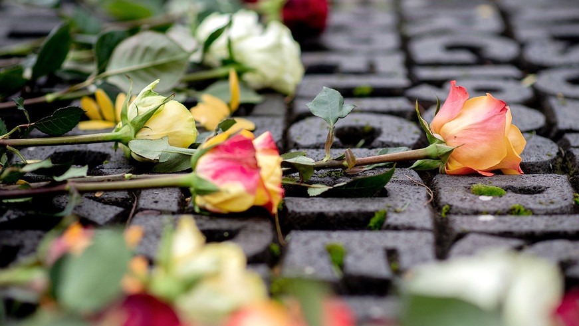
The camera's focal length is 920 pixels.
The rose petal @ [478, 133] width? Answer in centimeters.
I'd put it at 4.5 centimeters.

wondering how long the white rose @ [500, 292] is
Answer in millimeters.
It's about 61 millimeters long.

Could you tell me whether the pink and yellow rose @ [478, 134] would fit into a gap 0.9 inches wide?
Nope.

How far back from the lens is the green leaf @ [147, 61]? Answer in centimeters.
66.9 centimeters from the camera.

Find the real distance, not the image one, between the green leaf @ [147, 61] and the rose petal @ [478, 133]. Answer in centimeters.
Approximately 26.0 centimeters.

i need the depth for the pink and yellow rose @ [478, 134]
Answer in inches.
About 21.6 inches from the camera.

